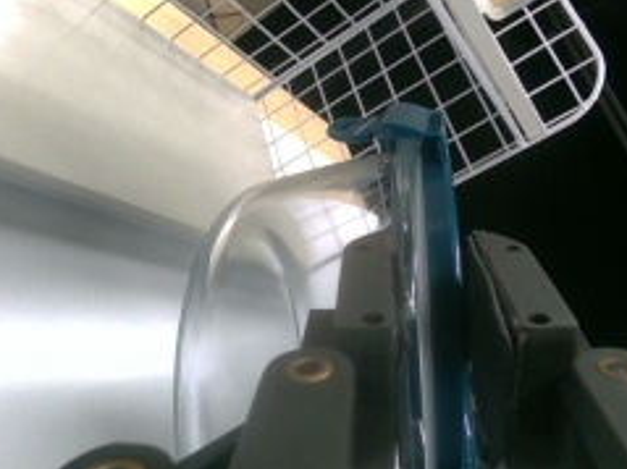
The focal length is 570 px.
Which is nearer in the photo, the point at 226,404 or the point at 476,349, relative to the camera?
the point at 476,349

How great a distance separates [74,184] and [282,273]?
146mm

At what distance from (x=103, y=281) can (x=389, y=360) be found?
221 mm

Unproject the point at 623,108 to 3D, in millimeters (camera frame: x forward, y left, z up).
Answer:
(1165, -668, 273)

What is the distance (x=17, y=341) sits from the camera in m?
0.22

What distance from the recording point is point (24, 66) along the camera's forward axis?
0.917 ft

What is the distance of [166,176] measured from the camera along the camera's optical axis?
0.33 meters

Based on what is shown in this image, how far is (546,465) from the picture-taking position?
7.7 cm

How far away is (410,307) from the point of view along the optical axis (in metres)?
0.09

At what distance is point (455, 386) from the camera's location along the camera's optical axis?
9.1cm

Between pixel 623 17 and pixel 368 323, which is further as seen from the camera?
pixel 623 17

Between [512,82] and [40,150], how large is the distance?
0.733 feet

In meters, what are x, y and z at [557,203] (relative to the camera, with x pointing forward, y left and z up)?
(1.223, -0.546, 0.071)

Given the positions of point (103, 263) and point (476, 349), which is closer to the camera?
point (476, 349)

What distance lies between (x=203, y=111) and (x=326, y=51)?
11.5 centimetres

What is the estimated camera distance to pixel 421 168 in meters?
0.11

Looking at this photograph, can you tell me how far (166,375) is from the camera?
0.28 meters
